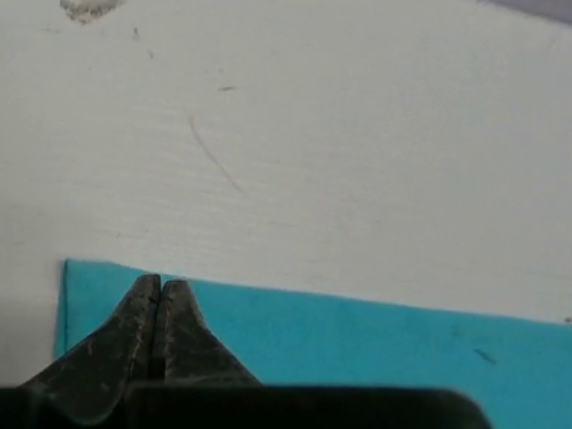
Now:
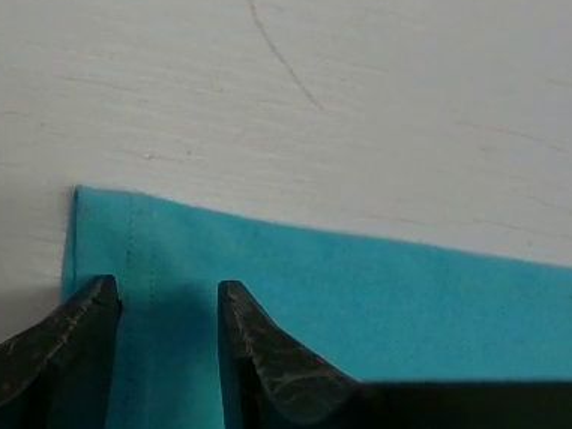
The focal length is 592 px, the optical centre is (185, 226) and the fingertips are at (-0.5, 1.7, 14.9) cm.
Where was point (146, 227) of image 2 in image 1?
[116, 287]
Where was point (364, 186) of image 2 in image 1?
[280, 252]
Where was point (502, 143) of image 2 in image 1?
[389, 217]
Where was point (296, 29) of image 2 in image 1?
[225, 139]
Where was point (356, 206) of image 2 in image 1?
[275, 267]
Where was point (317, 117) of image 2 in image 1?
[243, 202]
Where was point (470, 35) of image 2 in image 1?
[359, 139]
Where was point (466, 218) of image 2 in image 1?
[363, 274]
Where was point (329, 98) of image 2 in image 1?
[252, 188]
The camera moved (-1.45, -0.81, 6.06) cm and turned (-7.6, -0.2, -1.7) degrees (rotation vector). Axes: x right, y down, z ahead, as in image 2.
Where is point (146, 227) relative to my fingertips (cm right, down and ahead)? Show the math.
Same point in image 1: (116, 287)
Lens distortion: small
Without the rotation = (116, 287) rotated by (7.6, 0.2, 1.7) degrees = (118, 206)
Disparity in x = 118 - 146 = -28 px
Pixels from centre = 118 - 185 = -67 px
Depth = (focal length * move right - pixels from centre * move ahead) / disparity = (592 * (-1.45) - (-67) * 6.06) / (-28) = (-858.4 - (-406.02)) / (-28) = -452.38 / (-28) = 16.2 cm
Right of the camera = (x - centre x) * depth / focal length = (146 - 185) * 16.2 / 592 = -1.1 cm
Down from the camera = (y - centre y) * depth / focal length = (227 - 226) * 16.2 / 592 = 0.0 cm
From the fingertips = (right, down, depth) - fingertips = (-1.1, 0.0, 16.2) - (-0.5, 1.7, 14.9) = (-0.6, -1.7, 1.3) cm
Between the fingers? no
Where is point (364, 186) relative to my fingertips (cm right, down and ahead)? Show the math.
Same point in image 1: (280, 252)
Lens distortion: small
Without the rotation = (280, 252) rotated by (7.6, 0.2, 1.7) degrees = (283, 176)
Disparity in x = 283 - 364 = -81 px
Pixels from centre = 283 - 185 = 98 px
Depth = (focal length * move right - pixels from centre * move ahead) / disparity = (592 * (-1.45) - 98 * 6.06) / (-81) = (-858.4 - 593.88) / (-81) = -1452.28 / (-81) = 17.9 cm
Right of the camera = (x - centre x) * depth / focal length = (364 - 185) * 17.9 / 592 = 5.4 cm
Down from the camera = (y - centre y) * depth / focal length = (186 - 226) * 17.9 / 592 = -1.2 cm
From the fingertips = (right, down, depth) - fingertips = (5.4, -1.2, 17.9) - (-0.5, 1.7, 14.9) = (5.9, -2.9, 3.0) cm
Between the fingers? no
